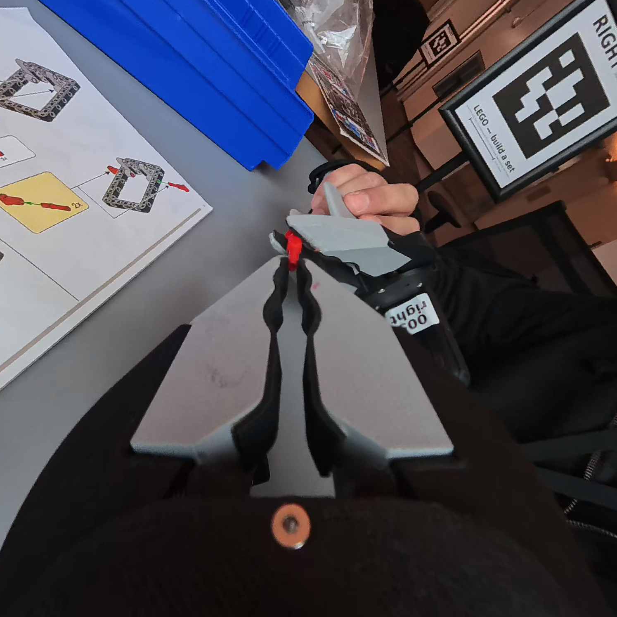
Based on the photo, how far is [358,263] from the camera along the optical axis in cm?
19.8

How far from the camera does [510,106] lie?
0.656 metres

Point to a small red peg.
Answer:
(292,249)

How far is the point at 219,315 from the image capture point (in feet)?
0.322

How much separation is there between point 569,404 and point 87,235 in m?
0.482

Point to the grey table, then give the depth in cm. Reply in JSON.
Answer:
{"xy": [249, 198], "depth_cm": 35.5}

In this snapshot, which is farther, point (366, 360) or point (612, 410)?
point (612, 410)

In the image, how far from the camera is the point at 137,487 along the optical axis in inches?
2.30

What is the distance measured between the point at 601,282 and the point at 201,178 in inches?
53.10

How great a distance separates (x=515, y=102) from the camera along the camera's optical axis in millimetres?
651

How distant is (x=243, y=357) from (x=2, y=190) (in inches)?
7.69

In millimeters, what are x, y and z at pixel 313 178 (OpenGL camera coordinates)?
(3, 113, -281)

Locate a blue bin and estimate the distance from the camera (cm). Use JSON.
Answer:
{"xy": [155, 18], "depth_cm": 25.9}

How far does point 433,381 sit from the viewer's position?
8.1 centimetres

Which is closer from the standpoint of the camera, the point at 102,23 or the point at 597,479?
the point at 102,23

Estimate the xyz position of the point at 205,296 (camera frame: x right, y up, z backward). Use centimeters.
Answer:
(-8.2, 1.1, -25.7)

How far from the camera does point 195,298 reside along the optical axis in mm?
248

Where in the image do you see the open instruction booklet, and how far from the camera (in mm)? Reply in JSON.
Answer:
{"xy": [27, 198], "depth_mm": 183}

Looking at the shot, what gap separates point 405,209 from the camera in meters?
0.231

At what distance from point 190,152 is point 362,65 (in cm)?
46.2

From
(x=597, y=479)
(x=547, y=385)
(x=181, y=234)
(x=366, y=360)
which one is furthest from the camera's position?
(x=547, y=385)
